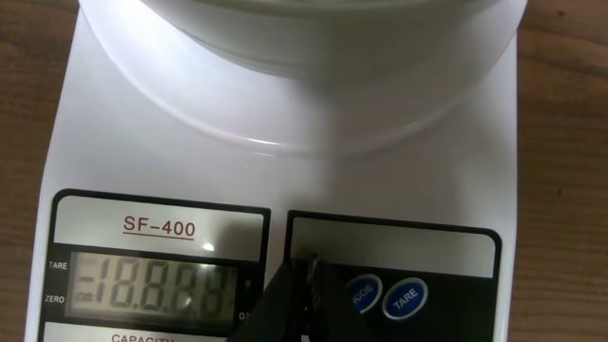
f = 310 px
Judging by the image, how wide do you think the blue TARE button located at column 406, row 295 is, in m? 0.011 meters.
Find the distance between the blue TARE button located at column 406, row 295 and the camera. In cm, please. 9.6 centimeters.
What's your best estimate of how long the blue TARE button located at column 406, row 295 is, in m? 0.016 meters.
